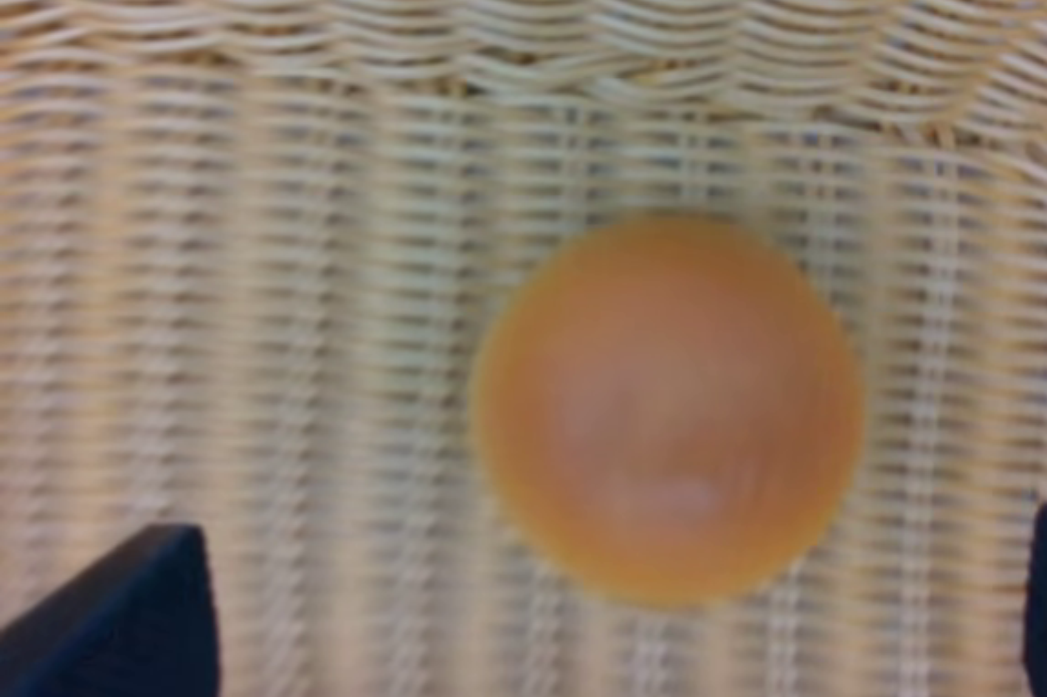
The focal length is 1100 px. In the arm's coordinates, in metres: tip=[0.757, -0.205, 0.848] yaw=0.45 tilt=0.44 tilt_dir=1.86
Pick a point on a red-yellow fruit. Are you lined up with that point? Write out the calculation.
Red-yellow fruit: pixel (666, 405)
Spot straight below the gripper: (581, 491)
Error right in the picture: about 0.012 m
Error up in the picture: about 0.014 m
Picture right, in the arm's axes = (cos(yaw), sin(yaw)) = (cos(0.45), sin(0.45)) = (0.900, 0.435)
Picture up, in the arm's axes = (-sin(yaw), cos(yaw)) = (-0.435, 0.900)
Move = error right * picture right + error up * picture up = 0.012 * (0.900, 0.435) + 0.014 * (-0.435, 0.900) = (0.005, 0.018) m
Goal = tip + move = (0.757, -0.205) + (0.005, 0.018) = (0.762, -0.187) m
Length of the move = sqrt(0.005^2 + 0.018^2) = 0.019 m
Lined up (within 0.02 m)? 0.019 < 0.02, so yes
